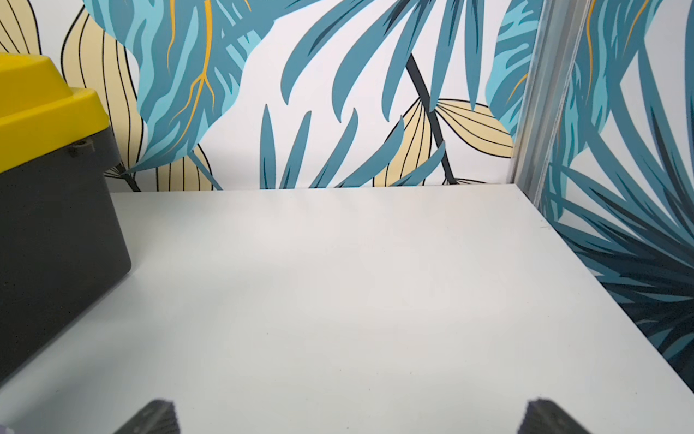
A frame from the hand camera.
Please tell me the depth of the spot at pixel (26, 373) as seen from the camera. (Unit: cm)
26.4 centimetres
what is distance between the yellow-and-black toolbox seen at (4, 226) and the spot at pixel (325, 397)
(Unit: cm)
22.8 centimetres
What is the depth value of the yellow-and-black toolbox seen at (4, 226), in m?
0.232 metres
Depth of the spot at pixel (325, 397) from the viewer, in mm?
249 millimetres
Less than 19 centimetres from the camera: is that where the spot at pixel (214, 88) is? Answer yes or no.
No
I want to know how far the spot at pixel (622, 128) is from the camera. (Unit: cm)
35.6 centimetres
